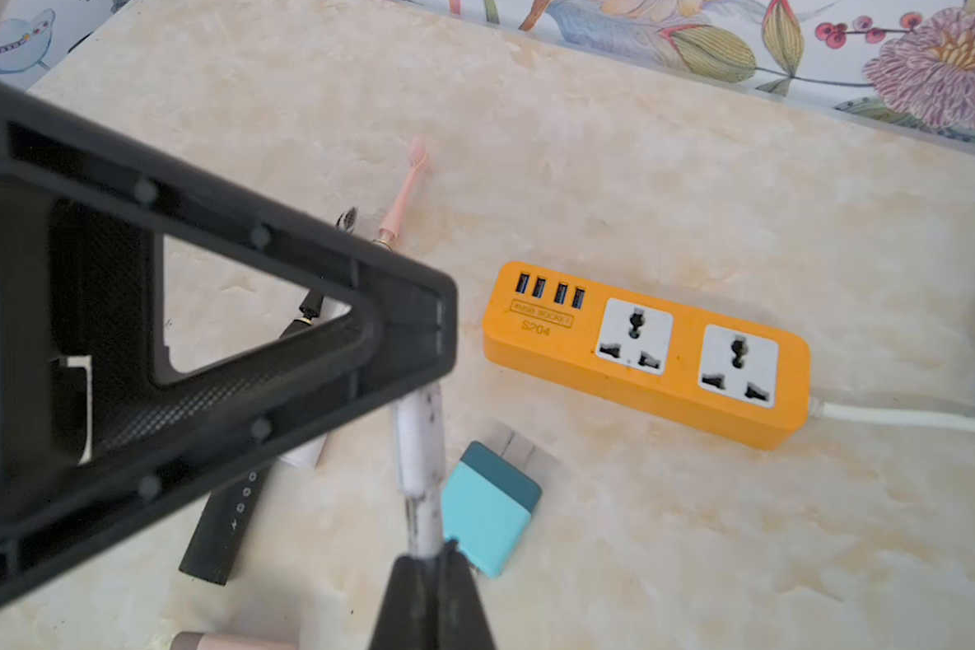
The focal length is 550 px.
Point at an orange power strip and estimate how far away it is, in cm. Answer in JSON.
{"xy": [701, 368], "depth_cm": 27.4}
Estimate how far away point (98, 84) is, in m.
0.499
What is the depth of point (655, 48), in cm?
43.8
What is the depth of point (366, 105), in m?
0.439
